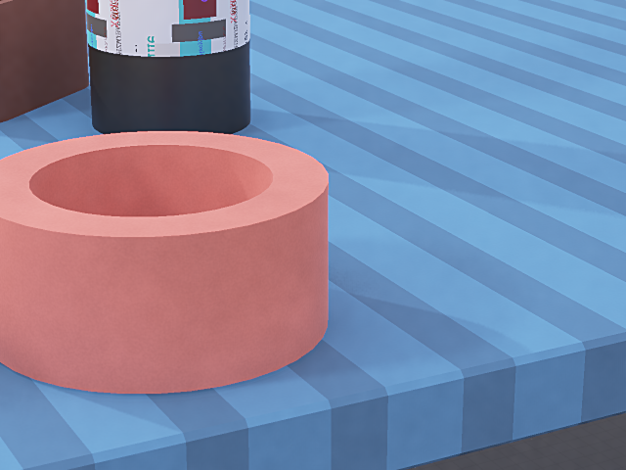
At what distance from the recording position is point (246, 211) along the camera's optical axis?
441mm

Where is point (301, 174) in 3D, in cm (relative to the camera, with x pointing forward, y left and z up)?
(47.4, 0.4, 1.9)

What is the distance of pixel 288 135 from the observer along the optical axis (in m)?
0.699

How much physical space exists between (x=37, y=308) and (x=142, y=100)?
260 millimetres

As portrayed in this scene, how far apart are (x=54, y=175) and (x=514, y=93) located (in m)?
0.346

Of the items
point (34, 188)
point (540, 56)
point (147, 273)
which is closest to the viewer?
point (147, 273)

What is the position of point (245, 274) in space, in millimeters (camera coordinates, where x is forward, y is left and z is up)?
(433, 19, -11)

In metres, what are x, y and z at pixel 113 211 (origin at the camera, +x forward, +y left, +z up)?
(0.510, 0.067, 0.008)

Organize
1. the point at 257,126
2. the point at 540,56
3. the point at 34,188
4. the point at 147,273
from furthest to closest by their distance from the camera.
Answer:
the point at 540,56
the point at 257,126
the point at 34,188
the point at 147,273

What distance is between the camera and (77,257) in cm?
42.3

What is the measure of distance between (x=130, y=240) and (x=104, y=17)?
28.1cm

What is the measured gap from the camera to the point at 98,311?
1.403 ft

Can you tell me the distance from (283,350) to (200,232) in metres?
0.050

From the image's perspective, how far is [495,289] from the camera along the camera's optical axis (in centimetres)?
51.5

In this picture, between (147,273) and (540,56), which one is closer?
(147,273)

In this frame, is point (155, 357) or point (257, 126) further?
point (257, 126)

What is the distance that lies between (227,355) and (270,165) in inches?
2.92

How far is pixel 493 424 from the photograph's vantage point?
0.463 metres

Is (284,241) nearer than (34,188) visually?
Yes

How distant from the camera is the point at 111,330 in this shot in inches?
16.88

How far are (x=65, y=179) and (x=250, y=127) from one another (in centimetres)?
22.6

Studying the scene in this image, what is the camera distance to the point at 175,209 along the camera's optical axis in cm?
51.4

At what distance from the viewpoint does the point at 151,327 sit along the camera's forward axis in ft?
1.404
